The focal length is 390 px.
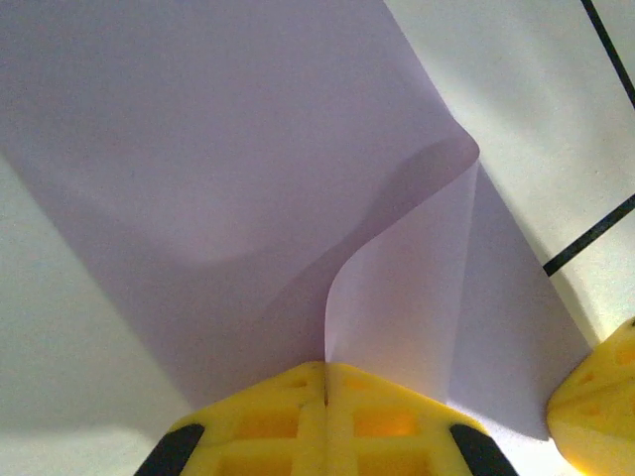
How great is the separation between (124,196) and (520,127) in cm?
10.9

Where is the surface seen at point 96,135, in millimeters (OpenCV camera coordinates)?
(-48, -23, 86)

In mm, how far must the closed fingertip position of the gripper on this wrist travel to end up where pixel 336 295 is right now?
21

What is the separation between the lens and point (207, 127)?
92 millimetres

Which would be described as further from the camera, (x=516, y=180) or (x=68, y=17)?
(x=516, y=180)

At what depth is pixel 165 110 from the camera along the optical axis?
90 millimetres

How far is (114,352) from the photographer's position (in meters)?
0.085

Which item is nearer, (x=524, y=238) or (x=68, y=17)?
(x=68, y=17)

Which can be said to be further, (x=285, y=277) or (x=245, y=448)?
(x=285, y=277)

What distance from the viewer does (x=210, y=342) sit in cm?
9.0

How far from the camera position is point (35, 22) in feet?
0.275

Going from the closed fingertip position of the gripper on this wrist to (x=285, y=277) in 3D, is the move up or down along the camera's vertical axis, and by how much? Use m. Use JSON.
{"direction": "up", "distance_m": 0.025}

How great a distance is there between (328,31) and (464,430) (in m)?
0.095

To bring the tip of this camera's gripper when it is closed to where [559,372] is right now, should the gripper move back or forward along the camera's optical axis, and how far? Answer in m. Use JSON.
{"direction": "forward", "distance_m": 0.021}

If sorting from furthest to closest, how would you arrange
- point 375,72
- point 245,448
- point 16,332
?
1. point 375,72
2. point 16,332
3. point 245,448

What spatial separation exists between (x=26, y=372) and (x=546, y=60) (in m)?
0.159

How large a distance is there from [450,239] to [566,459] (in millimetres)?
71

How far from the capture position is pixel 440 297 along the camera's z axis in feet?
0.346

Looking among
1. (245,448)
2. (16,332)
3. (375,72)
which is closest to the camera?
(245,448)

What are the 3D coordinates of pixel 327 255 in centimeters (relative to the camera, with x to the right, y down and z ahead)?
(0.3, 0.4, 9.8)

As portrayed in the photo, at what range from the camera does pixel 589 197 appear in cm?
12.0

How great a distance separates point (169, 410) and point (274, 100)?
0.251ft

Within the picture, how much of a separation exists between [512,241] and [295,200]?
64 mm

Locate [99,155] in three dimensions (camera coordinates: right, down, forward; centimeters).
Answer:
(-4.8, -1.9, 8.6)

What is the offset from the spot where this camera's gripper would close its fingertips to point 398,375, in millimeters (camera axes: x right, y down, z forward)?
(20, 1, 8)

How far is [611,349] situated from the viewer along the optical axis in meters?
0.111

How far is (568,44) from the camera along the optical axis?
0.121m
